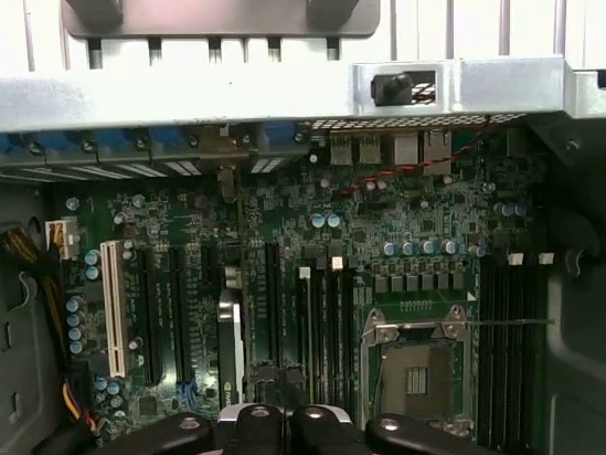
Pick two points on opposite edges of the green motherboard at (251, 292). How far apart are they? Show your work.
Physical span: about 27.2 cm
Edges: (67, 298), (481, 285)
Span in pixels = sqrt((481 - 67)^2 + (298 - 285)^2) = 414 px
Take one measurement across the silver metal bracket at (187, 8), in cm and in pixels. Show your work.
Physical span: about 20.9 cm
Edges: (62, 8), (380, 8)
Span in pixels = 380 - 62 = 318 px
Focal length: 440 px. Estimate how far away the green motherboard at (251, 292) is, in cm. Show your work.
Distance from the camera = focal length * physical span / span in pixels = 440 * 27.2 / 414 = 28.9 cm
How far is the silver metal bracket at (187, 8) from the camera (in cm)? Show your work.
Distance from the camera = focal length * physical span / span in pixels = 440 * 20.9 / 318 = 28.9 cm
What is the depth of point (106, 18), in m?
0.275
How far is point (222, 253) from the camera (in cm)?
28.1
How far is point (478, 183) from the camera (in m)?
0.284
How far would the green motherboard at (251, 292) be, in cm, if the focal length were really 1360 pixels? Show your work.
Distance from the camera = focal length * physical span / span in pixels = 1360 * 27.2 / 414 = 89.4 cm
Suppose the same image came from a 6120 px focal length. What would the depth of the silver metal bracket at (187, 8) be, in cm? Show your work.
Distance from the camera = focal length * physical span / span in pixels = 6120 * 20.9 / 318 = 402.2 cm
